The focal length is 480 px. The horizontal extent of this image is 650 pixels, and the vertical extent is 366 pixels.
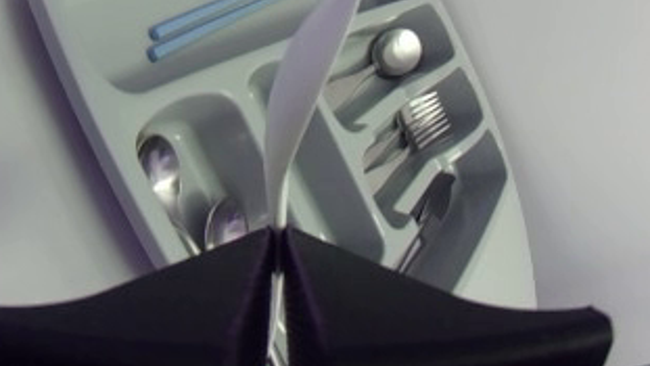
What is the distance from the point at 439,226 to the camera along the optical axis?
40.6cm

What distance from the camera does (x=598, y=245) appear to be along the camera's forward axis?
0.683m

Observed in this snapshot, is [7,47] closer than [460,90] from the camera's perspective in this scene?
Yes

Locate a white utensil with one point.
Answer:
[308, 76]

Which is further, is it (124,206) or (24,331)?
(124,206)

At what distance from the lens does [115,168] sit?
0.167 metres

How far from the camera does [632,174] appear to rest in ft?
2.005

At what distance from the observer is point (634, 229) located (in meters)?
0.641

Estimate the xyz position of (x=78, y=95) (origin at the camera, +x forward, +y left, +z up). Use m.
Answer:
(0.161, 0.093, 0.031)

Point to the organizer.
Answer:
[80, 28]

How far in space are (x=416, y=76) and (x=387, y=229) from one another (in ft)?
0.615

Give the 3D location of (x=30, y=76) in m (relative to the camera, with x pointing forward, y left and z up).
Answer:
(0.173, 0.127, 0.043)

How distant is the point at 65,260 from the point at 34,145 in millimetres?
49

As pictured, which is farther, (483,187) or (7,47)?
(483,187)

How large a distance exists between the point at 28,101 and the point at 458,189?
38.7 cm

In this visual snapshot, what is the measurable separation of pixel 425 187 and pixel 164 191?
223 millimetres

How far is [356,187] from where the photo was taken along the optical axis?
0.263m

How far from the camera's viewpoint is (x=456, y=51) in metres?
0.425

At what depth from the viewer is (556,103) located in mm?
629
